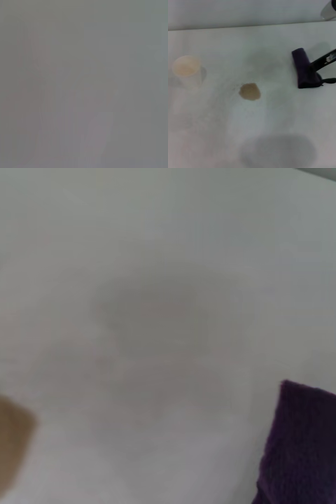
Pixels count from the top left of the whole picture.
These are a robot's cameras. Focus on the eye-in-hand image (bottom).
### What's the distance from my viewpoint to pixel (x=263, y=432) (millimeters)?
238 millimeters.

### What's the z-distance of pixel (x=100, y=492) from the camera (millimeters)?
235 millimeters.

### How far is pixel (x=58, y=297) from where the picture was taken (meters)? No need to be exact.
0.30 meters.

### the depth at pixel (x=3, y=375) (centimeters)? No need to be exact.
28 centimeters.

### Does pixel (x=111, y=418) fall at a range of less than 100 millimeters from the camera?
No.

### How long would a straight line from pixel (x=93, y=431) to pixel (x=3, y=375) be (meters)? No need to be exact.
0.07 meters.

